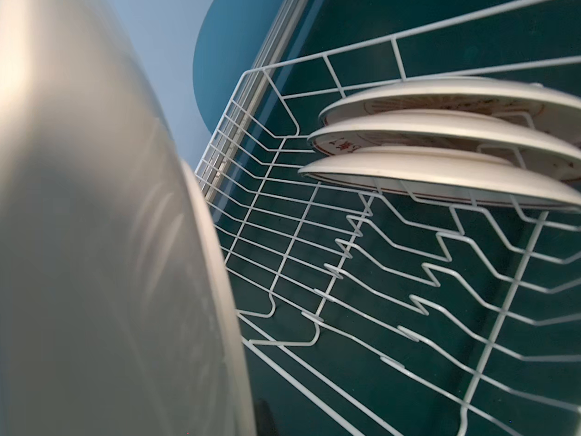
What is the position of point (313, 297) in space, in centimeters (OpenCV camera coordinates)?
(2.5, 9.3, 39.4)

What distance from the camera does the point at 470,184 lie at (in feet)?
0.62

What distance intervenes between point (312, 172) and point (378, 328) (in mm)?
180

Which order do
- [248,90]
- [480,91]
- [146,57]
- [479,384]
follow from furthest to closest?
1. [248,90]
2. [146,57]
3. [479,384]
4. [480,91]

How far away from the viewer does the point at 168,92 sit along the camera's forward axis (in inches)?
18.72

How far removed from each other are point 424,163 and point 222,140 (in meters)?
0.37

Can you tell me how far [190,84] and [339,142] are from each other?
0.34m

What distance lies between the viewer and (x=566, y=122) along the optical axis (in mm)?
224

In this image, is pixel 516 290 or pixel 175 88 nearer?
pixel 516 290

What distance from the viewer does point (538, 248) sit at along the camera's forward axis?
12.16 inches

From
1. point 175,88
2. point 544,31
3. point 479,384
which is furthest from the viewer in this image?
point 175,88

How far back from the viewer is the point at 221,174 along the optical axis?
503 mm

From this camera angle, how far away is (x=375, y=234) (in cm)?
38.9

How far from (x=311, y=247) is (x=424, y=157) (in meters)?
0.24

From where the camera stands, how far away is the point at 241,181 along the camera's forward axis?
562 mm

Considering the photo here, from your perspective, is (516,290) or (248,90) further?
(248,90)

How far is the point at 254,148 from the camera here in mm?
577

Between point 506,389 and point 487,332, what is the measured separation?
0.141 feet

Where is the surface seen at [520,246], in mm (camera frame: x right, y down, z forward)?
(192, 24, 315)

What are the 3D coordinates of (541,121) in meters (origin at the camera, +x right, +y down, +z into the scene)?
(0.145, -0.053, 0.227)

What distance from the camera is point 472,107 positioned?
8.92 inches

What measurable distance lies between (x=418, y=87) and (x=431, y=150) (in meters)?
0.05

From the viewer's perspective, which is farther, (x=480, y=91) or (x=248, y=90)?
(x=248, y=90)
